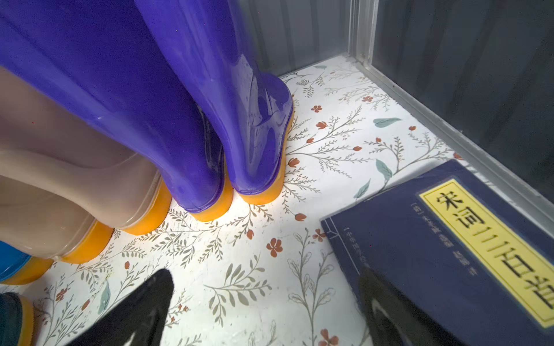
**Can you confirm the jaws are lined up with the glossy purple rubber boot @ (243, 97) to within 0.037 m?
A) Yes
B) No**
B

**Along the approach vector, what's the offset from the TCP to the glossy purple rubber boot @ (243, 97)?
A) 0.036 m
B) 0.079 m**
B

**How far past the fingertips, in the pointing direction, is the dark blue book?
A) 0.038 m
B) 0.025 m
C) 0.058 m
D) 0.017 m**
A

**Sideways distance, fingertips to the dark blue book?
A) left: 0.129 m
B) right: 0.129 m**
B

